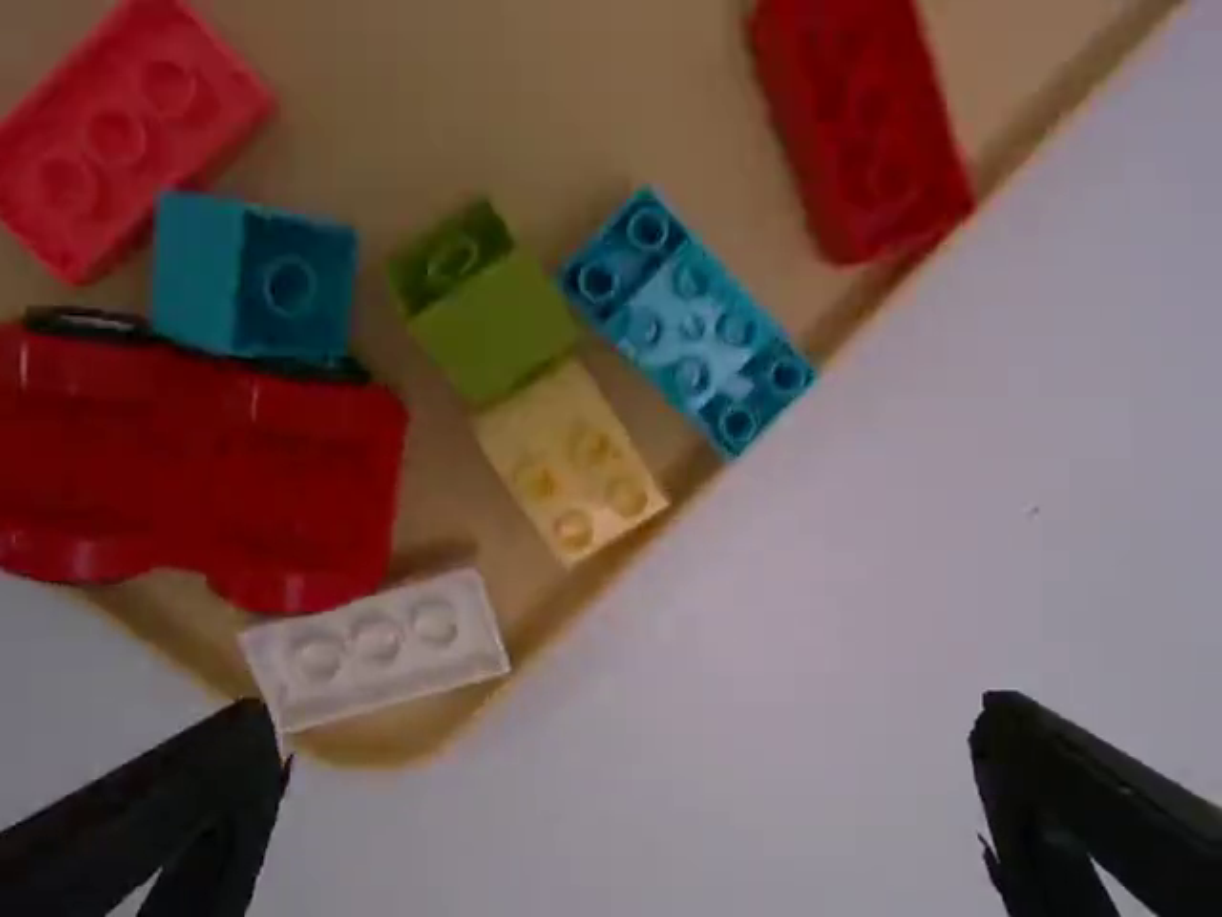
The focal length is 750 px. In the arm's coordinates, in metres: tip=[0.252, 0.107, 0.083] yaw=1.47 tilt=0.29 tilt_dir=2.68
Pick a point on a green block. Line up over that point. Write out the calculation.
Green block: pixel (487, 316)
Going straight down, the gripper lands at: (589, 532)
Offset right in the picture ≈ -0.023 m
Offset up in the picture ≈ 0.054 m
Picture right, in the arm's axes = (cos(yaw), sin(yaw)) = (cos(1.47), sin(1.47)) = (0.101, 0.995)
Picture up, in the arm's axes = (-sin(yaw), cos(yaw)) = (-0.995, 0.101)
Move = offset right · picture right + offset up · picture up = -0.023 · (0.101, 0.995) + 0.054 · (-0.995, 0.101) = (-0.056, -0.017) m
Goal = tip + move = (0.252, 0.107) + (-0.056, -0.017) = (0.196, 0.090) m
Distance to move = √((-0.056)² + (-0.017)²) = 0.059 m
Lined up already (within 0.02 m)? 0.059 ≥ 0.02, so no
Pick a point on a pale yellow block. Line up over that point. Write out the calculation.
Pale yellow block: pixel (569, 461)
Going straight down, the gripper lands at: (589, 532)
Offset right in the picture ≈ -0.005 m
Offset up in the picture ≈ 0.019 m
Picture right, in the arm's axes = (cos(yaw), sin(yaw)) = (cos(1.47), sin(1.47)) = (0.101, 0.995)
Picture up, in the arm's axes = (-sin(yaw), cos(yaw)) = (-0.995, 0.101)
Move = offset right · picture right + offset up · picture up = -0.005 · (0.101, 0.995) + 0.019 · (-0.995, 0.101) = (-0.019, -0.003) m
Goal = tip + move = (0.252, 0.107) + (-0.019, -0.003) = (0.233, 0.104) m
Distance to move = √((-0.019)² + (-0.003)²) = 0.019 m
Lined up already (within 0.02 m)? 0.019 < 0.02, so yes
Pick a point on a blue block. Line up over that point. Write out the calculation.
Blue block: pixel (688, 323)
Going straight down, the gripper lands at: (589, 532)
Offset right in the picture ≈ 0.024 m
Offset up in the picture ≈ 0.053 m
Picture right, in the arm's axes = (cos(yaw), sin(yaw)) = (cos(1.47), sin(1.47)) = (0.101, 0.995)
Picture up, in the arm's axes = (-sin(yaw), cos(yaw)) = (-0.995, 0.101)
Move = offset right · picture right + offset up · picture up = 0.024 · (0.101, 0.995) + 0.053 · (-0.995, 0.101) = (-0.050, 0.029) m
Goal = tip + move = (0.252, 0.107) + (-0.050, 0.029) = (0.202, 0.136) m
Distance to move = √((-0.050)² + 0.029²) = 0.058 m
Lined up already (within 0.02 m)? 0.058 ≥ 0.02, so no
